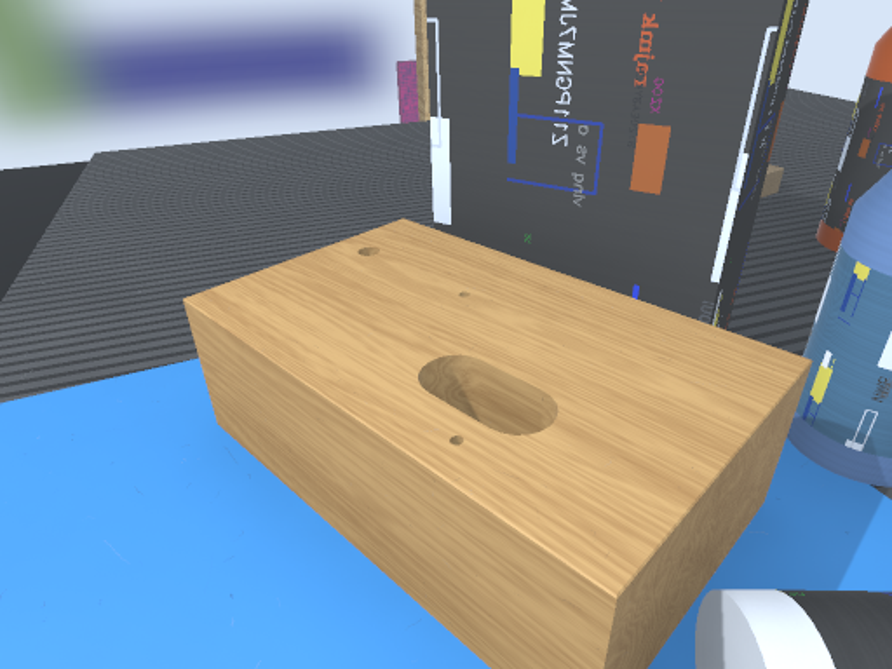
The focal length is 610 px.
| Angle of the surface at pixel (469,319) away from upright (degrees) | 90 deg |
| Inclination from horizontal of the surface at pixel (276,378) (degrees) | 90 deg |
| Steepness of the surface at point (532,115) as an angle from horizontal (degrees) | 90 deg |
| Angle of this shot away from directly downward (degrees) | 59 deg |
